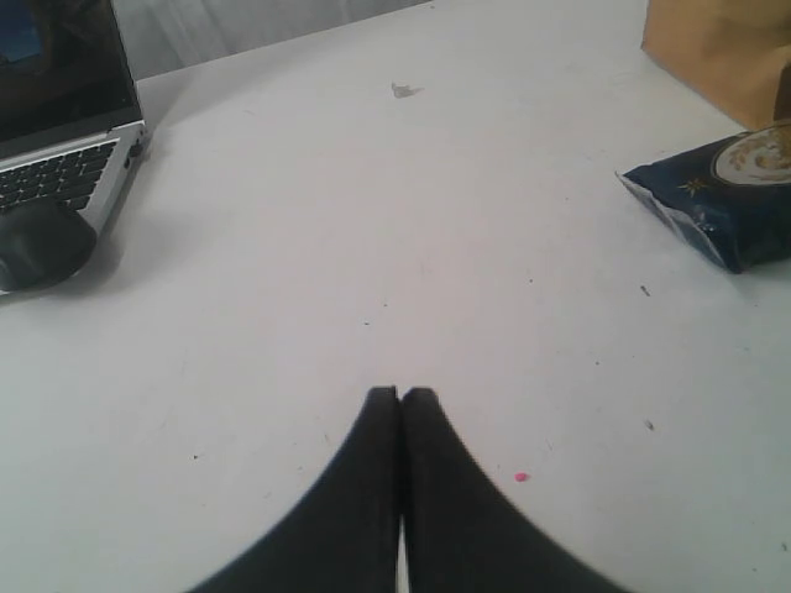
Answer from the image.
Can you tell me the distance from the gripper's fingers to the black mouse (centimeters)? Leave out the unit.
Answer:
38.1
